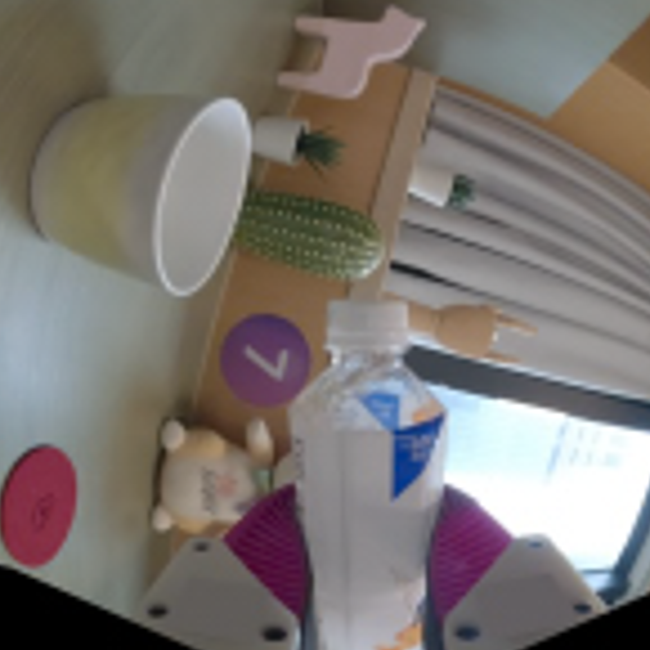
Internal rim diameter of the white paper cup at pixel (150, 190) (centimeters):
8.6
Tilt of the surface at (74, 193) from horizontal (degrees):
84
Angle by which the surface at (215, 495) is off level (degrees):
74
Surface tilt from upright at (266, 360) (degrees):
1
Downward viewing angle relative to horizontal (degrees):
1
